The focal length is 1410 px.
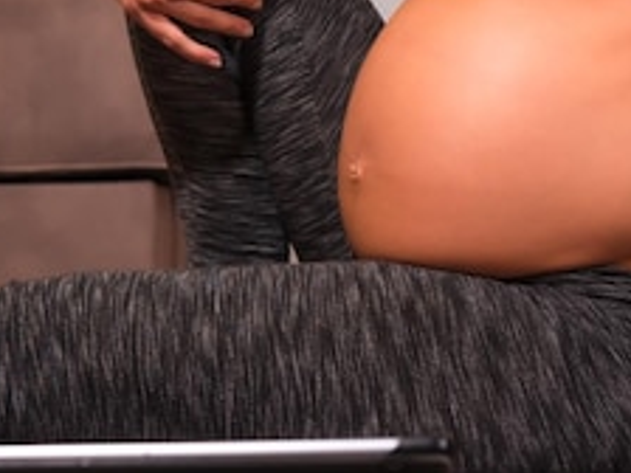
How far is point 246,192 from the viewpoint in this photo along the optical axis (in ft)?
3.74

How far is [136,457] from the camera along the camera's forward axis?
1.78 ft

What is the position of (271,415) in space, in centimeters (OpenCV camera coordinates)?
(-3, 11, 85)

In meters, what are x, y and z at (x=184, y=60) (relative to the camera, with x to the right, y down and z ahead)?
(-0.10, -0.13, 1.07)

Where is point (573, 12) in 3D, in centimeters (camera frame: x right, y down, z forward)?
(17, -15, 91)

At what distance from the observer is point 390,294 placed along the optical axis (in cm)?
87

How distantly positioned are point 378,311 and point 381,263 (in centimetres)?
6

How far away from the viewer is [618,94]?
0.89m

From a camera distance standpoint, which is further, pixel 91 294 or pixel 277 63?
pixel 277 63

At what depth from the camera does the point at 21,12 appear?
1.63 meters

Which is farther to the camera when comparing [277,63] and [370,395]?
[277,63]

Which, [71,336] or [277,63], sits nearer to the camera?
[71,336]

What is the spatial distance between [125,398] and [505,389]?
0.77ft

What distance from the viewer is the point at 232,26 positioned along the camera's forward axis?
1036 millimetres

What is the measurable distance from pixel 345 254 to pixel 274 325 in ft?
0.96

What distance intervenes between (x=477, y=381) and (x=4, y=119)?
91 cm

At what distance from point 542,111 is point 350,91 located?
0.25 meters

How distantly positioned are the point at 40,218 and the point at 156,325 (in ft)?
2.67

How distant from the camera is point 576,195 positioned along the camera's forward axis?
893 millimetres

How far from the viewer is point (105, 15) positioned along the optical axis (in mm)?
1627

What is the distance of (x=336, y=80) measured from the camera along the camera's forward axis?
3.62 feet
